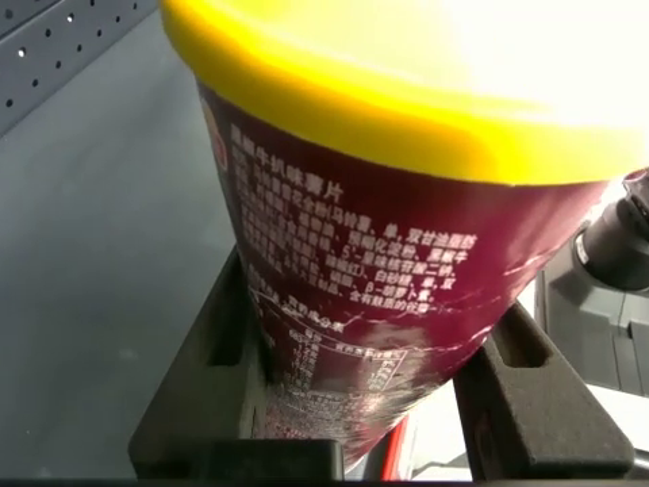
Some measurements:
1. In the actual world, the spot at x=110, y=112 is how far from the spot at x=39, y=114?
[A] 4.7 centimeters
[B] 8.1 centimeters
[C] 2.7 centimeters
[A] 4.7 centimeters
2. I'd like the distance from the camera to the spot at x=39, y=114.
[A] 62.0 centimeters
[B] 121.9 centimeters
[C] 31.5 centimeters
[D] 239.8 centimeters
[C] 31.5 centimeters
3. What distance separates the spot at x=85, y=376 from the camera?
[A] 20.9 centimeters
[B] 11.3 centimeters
[A] 20.9 centimeters
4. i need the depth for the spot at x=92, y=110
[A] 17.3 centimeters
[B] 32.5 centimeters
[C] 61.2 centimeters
[B] 32.5 centimeters
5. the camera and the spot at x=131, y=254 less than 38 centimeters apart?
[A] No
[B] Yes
[B] Yes
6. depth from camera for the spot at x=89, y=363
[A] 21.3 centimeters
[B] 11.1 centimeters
[A] 21.3 centimeters
